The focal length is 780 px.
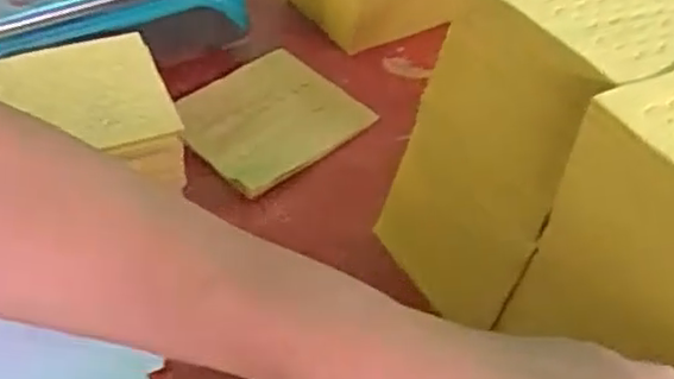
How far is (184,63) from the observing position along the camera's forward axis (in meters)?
0.669

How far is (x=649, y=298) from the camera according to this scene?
1.416 ft

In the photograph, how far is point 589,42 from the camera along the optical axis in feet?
1.406

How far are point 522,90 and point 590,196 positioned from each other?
7.8 centimetres

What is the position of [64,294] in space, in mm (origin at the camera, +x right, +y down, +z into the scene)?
(-105, 40, 297)

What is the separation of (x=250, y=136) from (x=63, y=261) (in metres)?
0.355

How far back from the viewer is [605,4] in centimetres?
46.6

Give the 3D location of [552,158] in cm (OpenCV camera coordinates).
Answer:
(12.3, -1.9, 46.2)

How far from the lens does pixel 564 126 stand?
449 mm

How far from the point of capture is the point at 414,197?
0.551 metres

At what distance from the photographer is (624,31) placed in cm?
44.5

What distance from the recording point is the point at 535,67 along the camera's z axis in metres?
0.447

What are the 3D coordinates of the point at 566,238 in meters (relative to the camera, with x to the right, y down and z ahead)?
(0.127, 0.026, 0.452)

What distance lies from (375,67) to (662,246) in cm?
38.2

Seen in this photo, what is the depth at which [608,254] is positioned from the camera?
44.0cm
